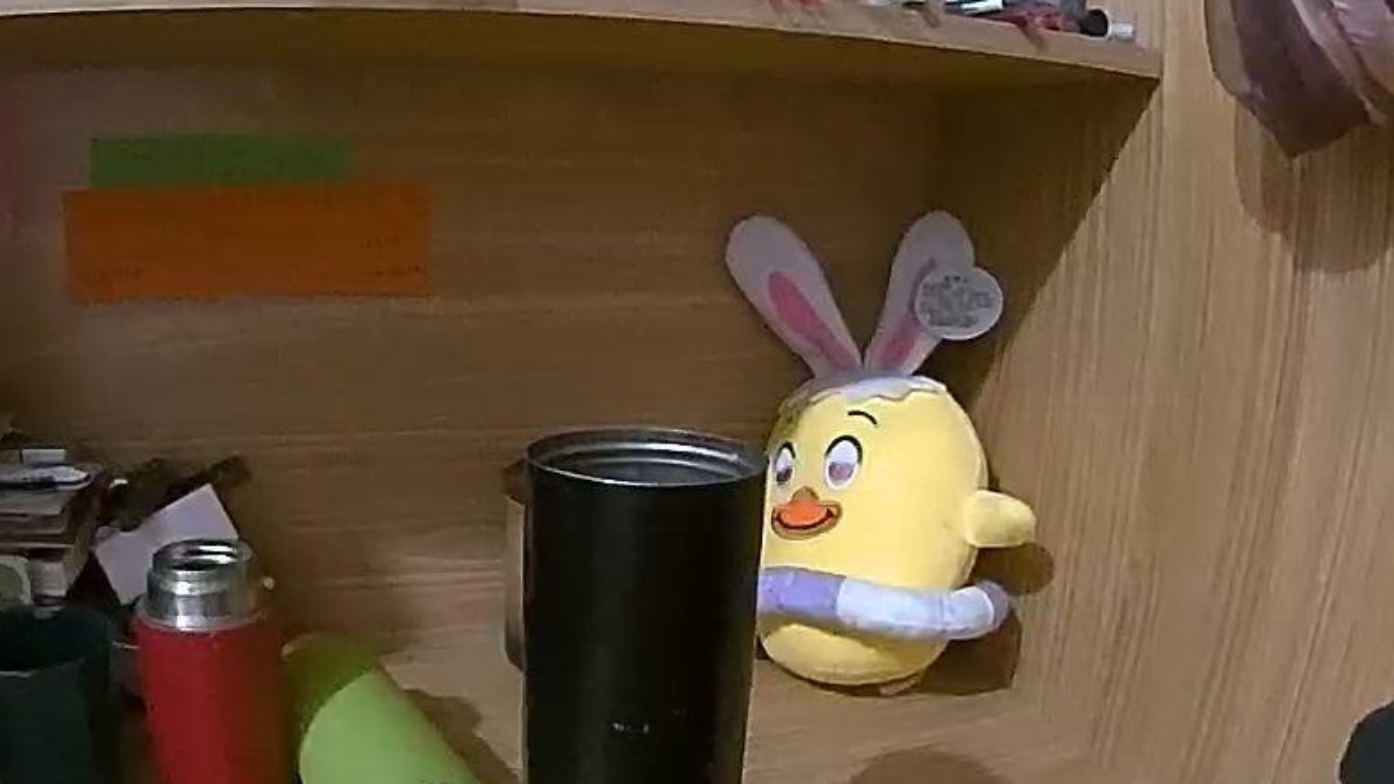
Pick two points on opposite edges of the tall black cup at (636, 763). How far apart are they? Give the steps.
Physical size ≈ 5.9 cm
Opposite edges: (527, 762), (742, 764)
Size in the image = sqrt((742 - 527)^2 + (764 - 762)^2) = 215 px
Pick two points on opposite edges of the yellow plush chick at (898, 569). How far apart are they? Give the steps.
Physical size ≈ 17.1 cm
Opposite edges: (898, 376), (898, 684)
Size in the image = 684 - 376 = 308 px
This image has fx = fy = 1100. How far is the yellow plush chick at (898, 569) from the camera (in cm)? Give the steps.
Distance = focal length * physical size / size in the image = 1100 * 17.1 / 308 = 61.1 cm
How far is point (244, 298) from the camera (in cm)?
58.5
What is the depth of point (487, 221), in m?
0.615
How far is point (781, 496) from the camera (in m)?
0.619
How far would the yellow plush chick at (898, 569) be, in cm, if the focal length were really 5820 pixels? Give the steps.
Distance = focal length * physical size / size in the image = 5820 * 17.1 / 308 = 323.1 cm
